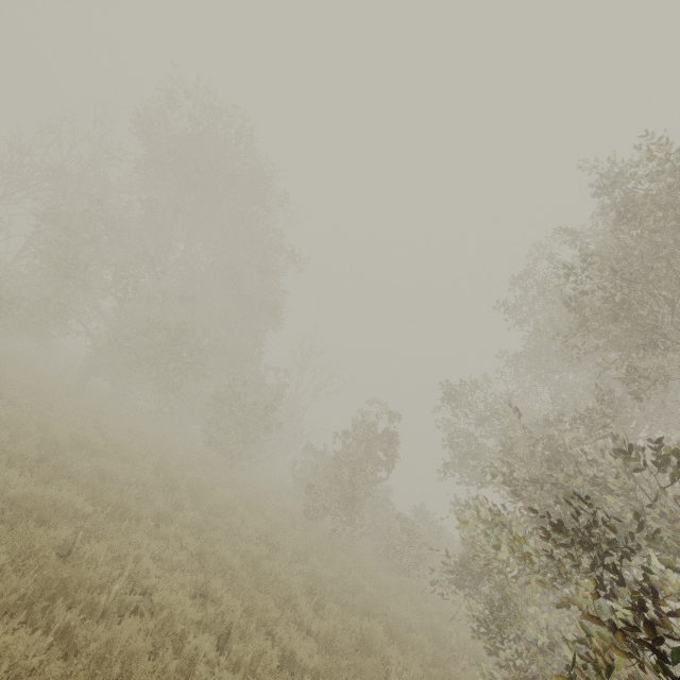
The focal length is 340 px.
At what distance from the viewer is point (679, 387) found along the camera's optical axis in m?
11.1

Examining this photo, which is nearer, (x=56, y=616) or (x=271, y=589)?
(x=56, y=616)

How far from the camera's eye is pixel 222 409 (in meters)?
17.9

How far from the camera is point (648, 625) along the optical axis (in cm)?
219

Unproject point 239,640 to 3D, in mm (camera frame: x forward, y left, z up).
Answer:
(5336, 1576, -4711)

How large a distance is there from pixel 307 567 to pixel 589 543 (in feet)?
26.6

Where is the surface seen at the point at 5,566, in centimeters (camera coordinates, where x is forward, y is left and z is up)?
(416, 408, -277)

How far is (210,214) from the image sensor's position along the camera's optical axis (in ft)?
71.6

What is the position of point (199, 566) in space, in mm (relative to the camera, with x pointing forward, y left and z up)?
(6156, 2549, -4107)

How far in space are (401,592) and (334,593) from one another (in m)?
4.90

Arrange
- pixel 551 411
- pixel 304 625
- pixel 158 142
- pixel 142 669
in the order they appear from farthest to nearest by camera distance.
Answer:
pixel 158 142, pixel 551 411, pixel 304 625, pixel 142 669

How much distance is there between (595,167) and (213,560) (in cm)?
1056

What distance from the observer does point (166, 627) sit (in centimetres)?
446

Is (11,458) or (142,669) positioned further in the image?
(11,458)

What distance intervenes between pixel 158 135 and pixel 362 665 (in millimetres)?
22238

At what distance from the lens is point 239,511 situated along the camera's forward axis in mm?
11172

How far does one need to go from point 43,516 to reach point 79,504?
510 millimetres

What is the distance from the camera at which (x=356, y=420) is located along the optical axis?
15.2 meters

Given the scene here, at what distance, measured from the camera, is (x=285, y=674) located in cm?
479

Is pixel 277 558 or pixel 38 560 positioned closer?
pixel 38 560

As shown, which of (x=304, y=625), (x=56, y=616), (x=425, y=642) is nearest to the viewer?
(x=56, y=616)

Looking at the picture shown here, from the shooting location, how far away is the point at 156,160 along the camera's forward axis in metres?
17.0

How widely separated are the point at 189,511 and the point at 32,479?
3.56 meters
